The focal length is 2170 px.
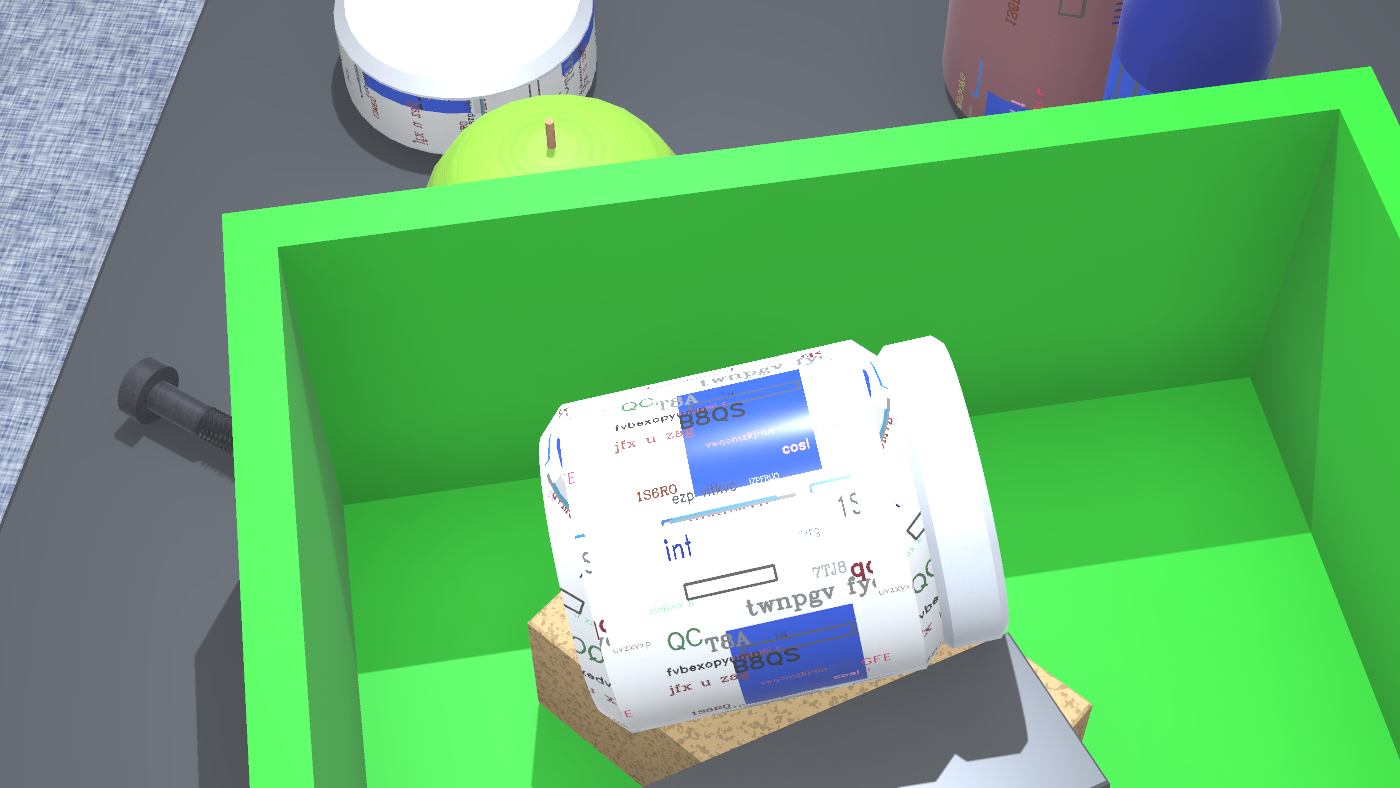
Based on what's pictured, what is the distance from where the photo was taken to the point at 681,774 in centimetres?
48.7

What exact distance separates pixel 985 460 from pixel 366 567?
0.599 ft

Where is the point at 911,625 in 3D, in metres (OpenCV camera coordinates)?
(0.046, 0.050, 0.470)

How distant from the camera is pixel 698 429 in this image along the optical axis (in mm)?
473

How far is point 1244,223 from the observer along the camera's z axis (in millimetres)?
595

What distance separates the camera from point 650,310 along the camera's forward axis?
0.58 m

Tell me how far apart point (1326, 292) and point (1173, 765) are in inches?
5.28

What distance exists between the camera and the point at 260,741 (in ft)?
1.50

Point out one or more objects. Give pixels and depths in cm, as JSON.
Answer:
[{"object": "bolt", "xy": [164, 399], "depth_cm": 64.2}]

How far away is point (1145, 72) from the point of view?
61.5 centimetres

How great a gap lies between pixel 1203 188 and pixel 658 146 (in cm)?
15.6

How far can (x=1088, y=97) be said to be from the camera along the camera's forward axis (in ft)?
2.25

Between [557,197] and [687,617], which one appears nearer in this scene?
[687,617]

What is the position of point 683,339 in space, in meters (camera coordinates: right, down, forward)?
(-0.005, -0.015, 0.595)

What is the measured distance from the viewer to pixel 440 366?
0.59 metres

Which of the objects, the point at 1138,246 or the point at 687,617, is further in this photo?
the point at 1138,246

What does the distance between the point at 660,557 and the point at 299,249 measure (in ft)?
0.45

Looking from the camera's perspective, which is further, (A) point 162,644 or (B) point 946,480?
(A) point 162,644
